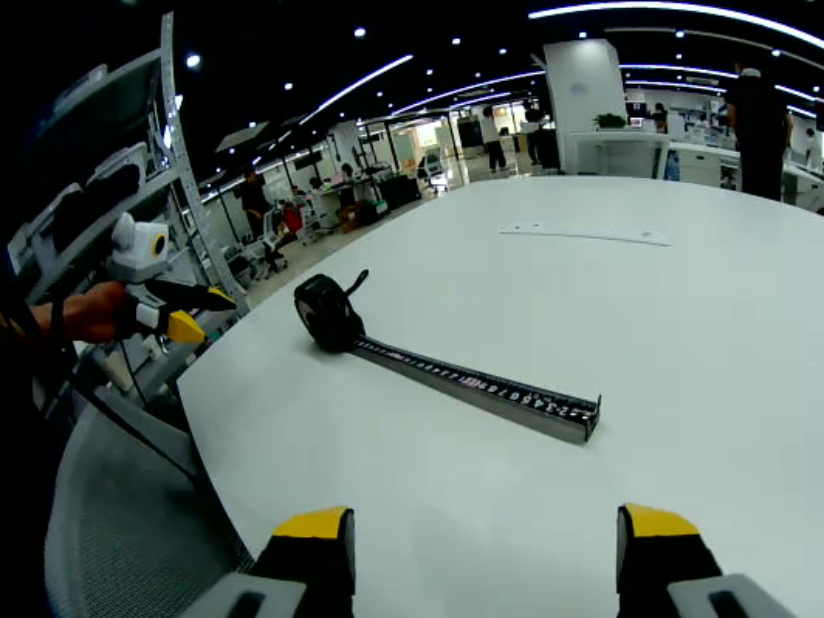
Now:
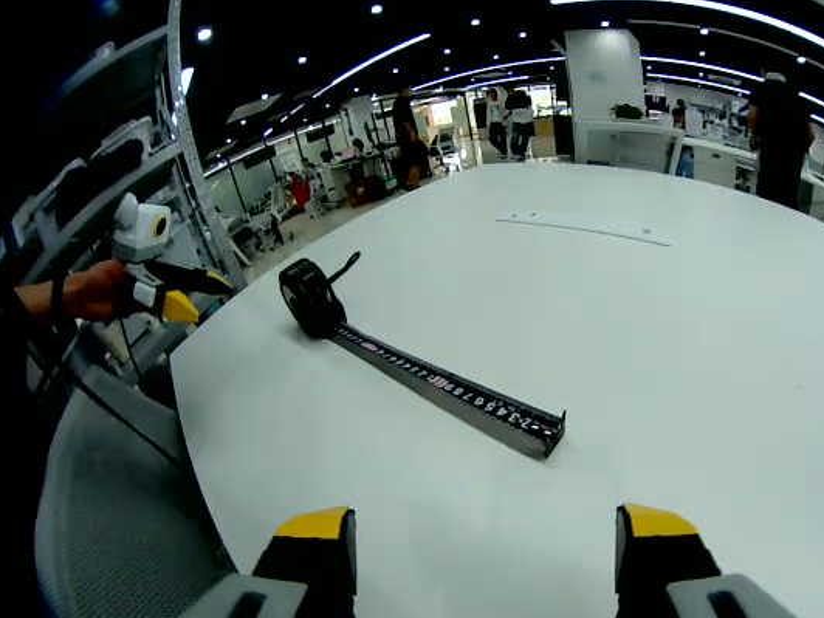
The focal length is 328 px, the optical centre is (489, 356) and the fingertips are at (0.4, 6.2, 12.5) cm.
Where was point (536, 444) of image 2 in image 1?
[575, 430]
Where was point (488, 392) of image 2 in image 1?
[522, 387]
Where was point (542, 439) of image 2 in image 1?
[583, 424]
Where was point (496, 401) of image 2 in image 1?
[531, 395]
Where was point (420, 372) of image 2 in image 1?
[451, 375]
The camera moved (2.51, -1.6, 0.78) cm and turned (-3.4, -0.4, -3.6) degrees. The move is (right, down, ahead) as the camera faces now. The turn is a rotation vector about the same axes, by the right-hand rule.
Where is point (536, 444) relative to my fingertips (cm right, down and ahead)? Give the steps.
Match in image 1: (575, 430)
Lens distortion: small
With the camera's turn undone = (575, 430) rotated by (3.4, 0.4, 3.6) degrees = (572, 415)
Disparity in x = 572 - 536 = 36 px
Pixels from centre = 572 - 489 = 83 px
Depth = (focal length * move right - pixels from centre * move ahead) / disparity = (328 * 2.51 - 83 * 0.78) / 36 = (823.28 - 64.74) / 36 = 758.54 / 36 = 21.1 cm
Right of the camera: about 3.1 cm
Down from the camera: about 5.8 cm
Offset = (right, down, depth) - fingertips = (3.1, 5.8, 21.1) - (0.4, 6.2, 12.5) = (2.7, -0.4, 8.6) cm
Is that point where the fingertips would close? no
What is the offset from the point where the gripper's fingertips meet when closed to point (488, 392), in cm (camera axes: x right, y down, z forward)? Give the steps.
Match in image 1: (522, 387)
Lens distortion: small
With the camera's turn undone = (522, 387) rotated by (3.4, 0.4, 3.6) degrees = (523, 370)
Disparity in x = 523 - 488 = 35 px
Pixels from centre = 523 - 489 = 34 px
Depth = (focal length * move right - pixels from centre * move ahead) / disparity = (328 * 2.51 - 34 * 0.78) / 35 = (823.28 - 26.52) / 35 = 796.76 / 35 = 22.8 cm
Right of the camera = (x - centre x) * depth / focal length = (488 - 489) * 22.8 / 328 = -0.1 cm
Down from the camera = (y - centre y) * depth / focal length = (392 - 356) * 22.8 / 328 = 2.5 cm
Offset = (right, down, depth) - fingertips = (-0.1, 2.5, 22.8) - (0.4, 6.2, 12.5) = (-0.5, -3.7, 10.3) cm
Is that point where the fingertips would close? no
